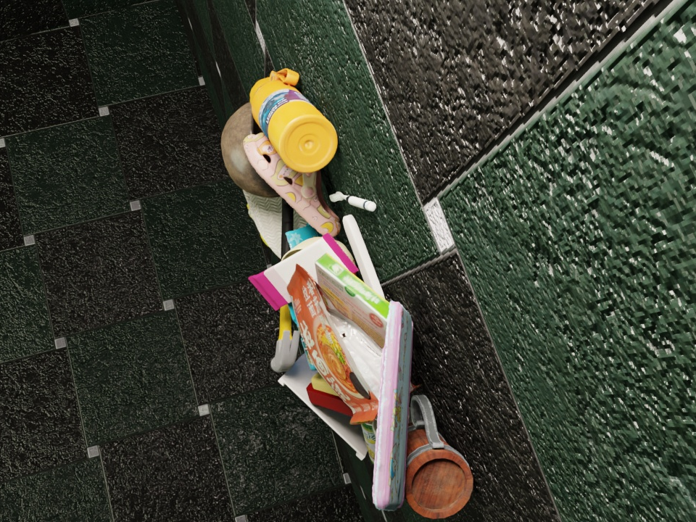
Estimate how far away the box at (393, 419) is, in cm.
73.5
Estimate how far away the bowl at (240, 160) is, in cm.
110.8
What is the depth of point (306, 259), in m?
0.97
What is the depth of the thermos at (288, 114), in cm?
91.5
